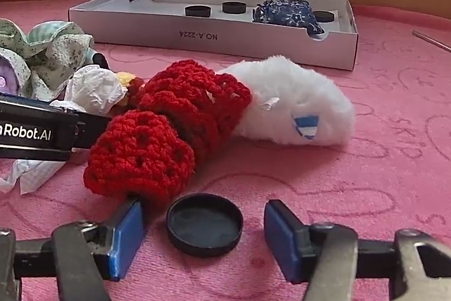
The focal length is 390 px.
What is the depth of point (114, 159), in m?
0.153
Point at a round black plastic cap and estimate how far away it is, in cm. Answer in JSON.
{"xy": [204, 224], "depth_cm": 15.5}
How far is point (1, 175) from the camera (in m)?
0.196
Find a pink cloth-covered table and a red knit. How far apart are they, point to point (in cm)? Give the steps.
Pink cloth-covered table: pixel (448, 188), depth ≈ 18.6 cm
Red knit: pixel (171, 130), depth ≈ 17.2 cm
Gap across the image ≈ 15.4 cm
Depth gap = 18.6 - 17.2 = 1.4 cm
Distance = √(gap across the image² + depth gap²) = √(15.4² + 1.4²) = 15.5 cm
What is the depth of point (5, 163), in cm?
20.6
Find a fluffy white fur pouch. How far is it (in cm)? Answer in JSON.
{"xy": [292, 104], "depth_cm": 19.3}
